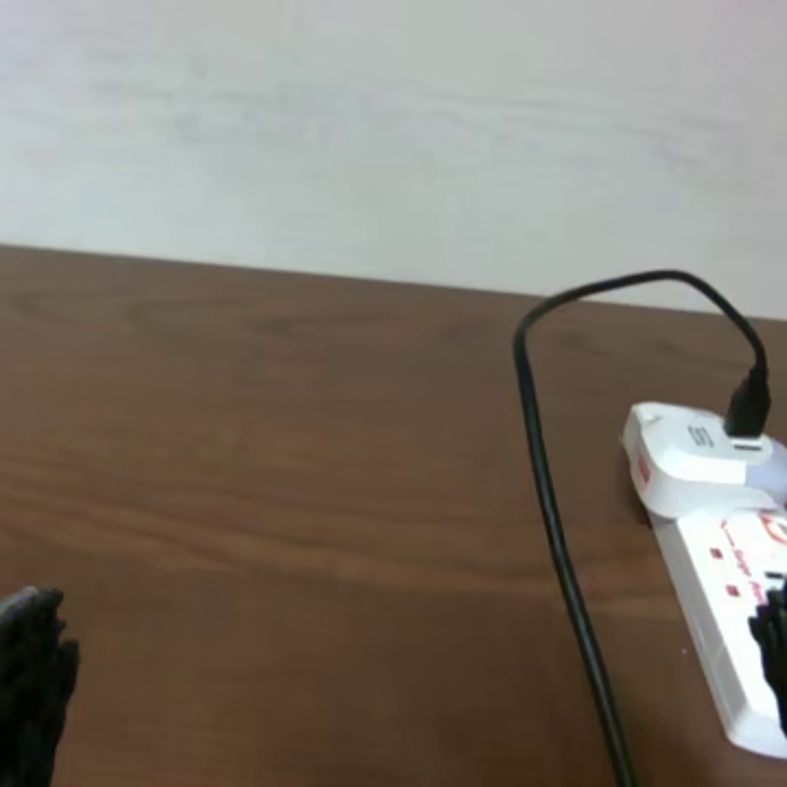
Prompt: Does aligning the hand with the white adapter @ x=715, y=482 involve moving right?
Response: Yes

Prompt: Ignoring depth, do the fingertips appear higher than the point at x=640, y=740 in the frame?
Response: Yes

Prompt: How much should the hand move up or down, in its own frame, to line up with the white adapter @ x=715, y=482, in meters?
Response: Down by 0.102 m

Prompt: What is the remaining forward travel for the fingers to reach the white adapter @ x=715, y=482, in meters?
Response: 0.207 m

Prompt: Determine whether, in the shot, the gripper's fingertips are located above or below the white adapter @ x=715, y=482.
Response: Below

